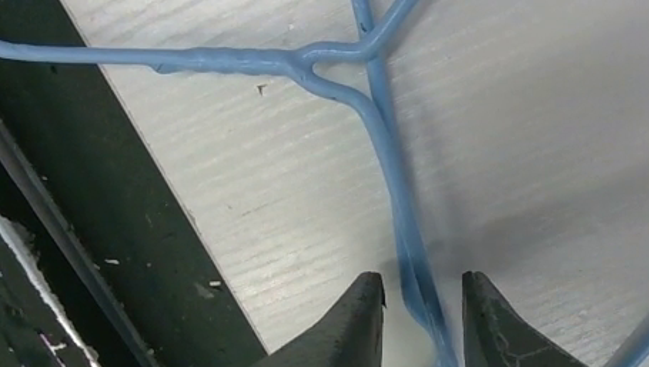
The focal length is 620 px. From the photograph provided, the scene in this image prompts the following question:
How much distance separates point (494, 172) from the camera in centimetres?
14.4

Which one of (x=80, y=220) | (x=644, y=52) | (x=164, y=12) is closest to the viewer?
(x=644, y=52)

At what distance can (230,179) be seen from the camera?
0.517 ft

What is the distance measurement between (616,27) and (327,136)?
0.232 ft

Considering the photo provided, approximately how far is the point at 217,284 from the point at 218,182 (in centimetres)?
3.0

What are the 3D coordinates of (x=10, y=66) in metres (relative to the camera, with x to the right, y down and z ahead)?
(-0.074, -0.028, 0.163)

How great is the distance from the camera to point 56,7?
156 millimetres

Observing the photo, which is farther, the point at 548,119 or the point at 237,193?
the point at 237,193

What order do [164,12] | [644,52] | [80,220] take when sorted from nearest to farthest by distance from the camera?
[644,52] → [164,12] → [80,220]

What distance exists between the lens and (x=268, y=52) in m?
0.147

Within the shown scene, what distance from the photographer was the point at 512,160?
5.59 inches

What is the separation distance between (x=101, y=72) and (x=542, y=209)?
0.363 ft

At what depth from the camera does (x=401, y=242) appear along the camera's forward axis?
153 millimetres

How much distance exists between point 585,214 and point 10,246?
14.6cm

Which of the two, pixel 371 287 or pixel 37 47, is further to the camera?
pixel 37 47

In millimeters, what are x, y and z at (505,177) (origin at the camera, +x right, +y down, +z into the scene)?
(44, -1, 143)

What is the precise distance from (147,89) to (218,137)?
0.065ft

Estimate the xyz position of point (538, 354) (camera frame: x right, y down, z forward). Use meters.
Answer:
(0.032, 0.026, 0.088)

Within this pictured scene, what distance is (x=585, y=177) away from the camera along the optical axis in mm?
139

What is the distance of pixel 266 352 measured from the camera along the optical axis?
0.566ft

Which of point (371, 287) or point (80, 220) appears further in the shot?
point (80, 220)

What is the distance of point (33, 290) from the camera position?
6.90 inches

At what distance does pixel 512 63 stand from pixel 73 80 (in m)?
0.105
